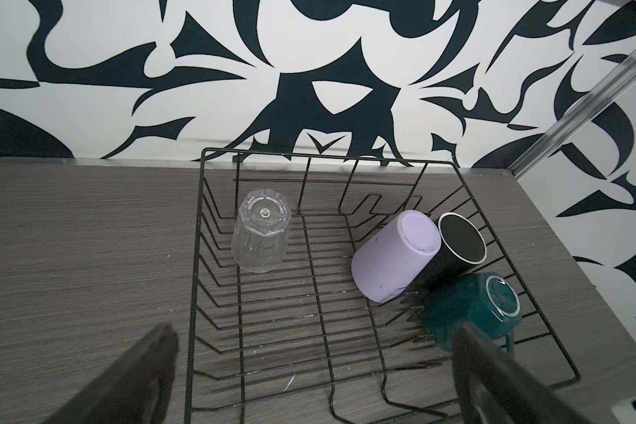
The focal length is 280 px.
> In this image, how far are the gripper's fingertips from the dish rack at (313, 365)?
about 13.0 inches
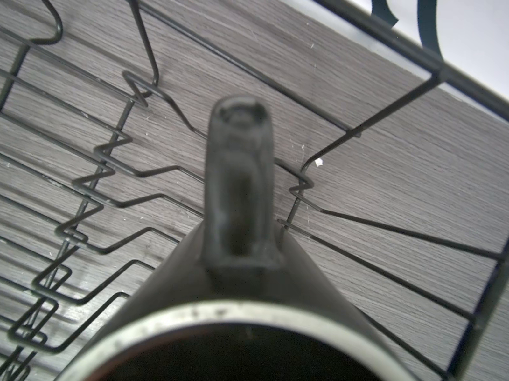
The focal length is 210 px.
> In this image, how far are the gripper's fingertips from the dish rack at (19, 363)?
about 8.5 inches
